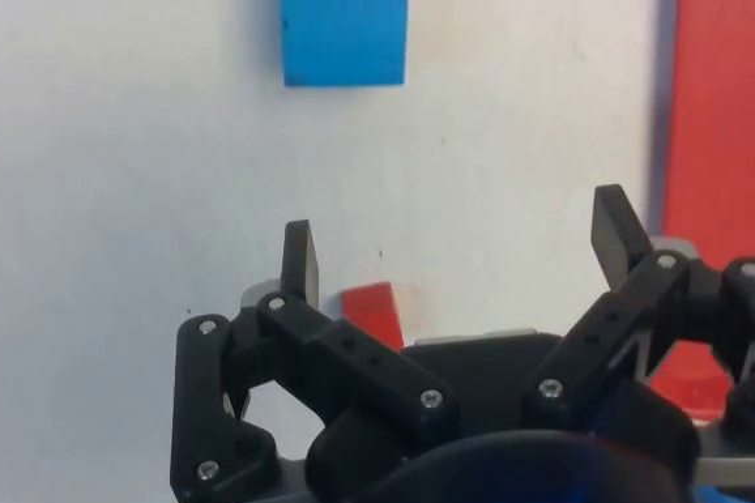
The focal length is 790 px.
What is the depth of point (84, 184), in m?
0.407
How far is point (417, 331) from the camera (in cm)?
47.1
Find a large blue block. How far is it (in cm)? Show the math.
Location: (338, 42)
Edges: (282, 43), (405, 43)
Size in pixels = 405 - 282 = 123 px
Real size ~ 5.0 cm
Distance = focal length * real size / size in pixels = 790 * 5.0 / 123 = 32.1 cm
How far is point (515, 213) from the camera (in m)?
0.425
